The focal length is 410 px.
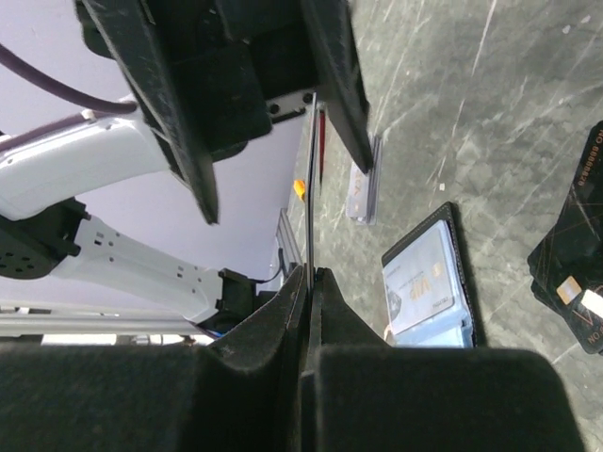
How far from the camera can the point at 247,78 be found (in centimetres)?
21.2

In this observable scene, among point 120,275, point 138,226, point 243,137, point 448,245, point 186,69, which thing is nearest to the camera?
point 186,69

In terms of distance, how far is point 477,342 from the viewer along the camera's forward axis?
233mm

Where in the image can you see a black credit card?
(311,188)

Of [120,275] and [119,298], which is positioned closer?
[120,275]

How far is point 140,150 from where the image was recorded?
337mm

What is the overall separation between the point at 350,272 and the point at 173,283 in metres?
0.227

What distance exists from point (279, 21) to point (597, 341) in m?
0.202

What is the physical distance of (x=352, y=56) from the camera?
0.175 meters

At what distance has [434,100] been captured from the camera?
308 millimetres

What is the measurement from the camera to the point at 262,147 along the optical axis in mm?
803

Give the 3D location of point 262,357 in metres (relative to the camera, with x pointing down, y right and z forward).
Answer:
(0.021, -0.006, 0.066)

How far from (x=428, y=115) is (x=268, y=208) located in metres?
0.588

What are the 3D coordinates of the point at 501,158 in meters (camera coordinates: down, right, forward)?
(-0.039, 0.116, 0.228)

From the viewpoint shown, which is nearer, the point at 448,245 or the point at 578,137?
the point at 578,137

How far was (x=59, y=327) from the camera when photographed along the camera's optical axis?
878 mm

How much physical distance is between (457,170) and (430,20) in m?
0.143

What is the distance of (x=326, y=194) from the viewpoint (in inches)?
22.66
